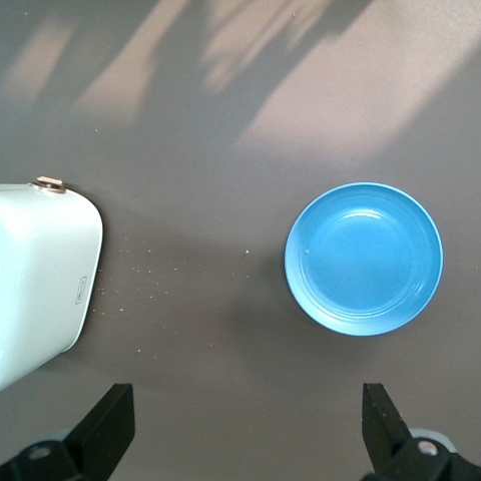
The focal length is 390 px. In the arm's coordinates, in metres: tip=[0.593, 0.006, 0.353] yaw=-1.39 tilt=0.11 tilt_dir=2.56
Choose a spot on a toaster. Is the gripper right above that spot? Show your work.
Toaster: at (24, 239)
Where the gripper would land: (286, 247)
Offset right in the picture ≈ -0.252 m
Offset up in the picture ≈ 0.035 m
Picture right, in the arm's axes = (cos(yaw), sin(yaw)) = (cos(-1.39), sin(-1.39)) = (0.180, -0.984)
Picture up, in the arm's axes = (-sin(yaw), cos(yaw)) = (0.984, 0.180)
Move = offset right × picture right + offset up × picture up = -0.252 × (0.180, -0.984) + 0.035 × (0.984, 0.180) = (-0.011, 0.254) m
New position = tip + move = (0.593, 0.006) + (-0.011, 0.254) = (0.582, 0.260) m
Distance to move = √((-0.011)² + 0.254²) = 0.254 m
Lined up (within 0.02 m)? 0.254 ≥ 0.02, so no
